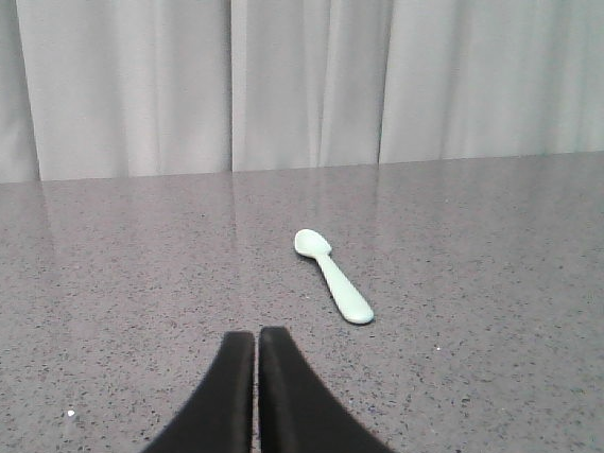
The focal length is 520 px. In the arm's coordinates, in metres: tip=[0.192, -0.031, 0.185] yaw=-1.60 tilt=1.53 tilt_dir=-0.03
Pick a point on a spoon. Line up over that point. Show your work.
Spoon: at (310, 243)
Where the gripper would land: below the image
Gap right in the image ≈ 0.062 m
Gap up in the image ≈ 0.337 m
Image right, in the arm's axes = (cos(yaw), sin(yaw)) = (cos(-1.60), sin(-1.60)) = (-0.029, -1.000)
Image up, in the arm's axes = (-sin(yaw), cos(yaw)) = (1.000, -0.029)
Move = gap right × image right + gap up × image up = 0.062 × (-0.029, -1.000) + 0.337 × (1.000, -0.029) = (0.335, -0.072) m
New position = tip + move = (0.192, -0.031) + (0.335, -0.072) = (0.527, -0.103) m
Distance to move = √(0.335² + (-0.072)²) = 0.343 m
Lined up already (within 0.02 m)? 0.343 ≥ 0.02, so no
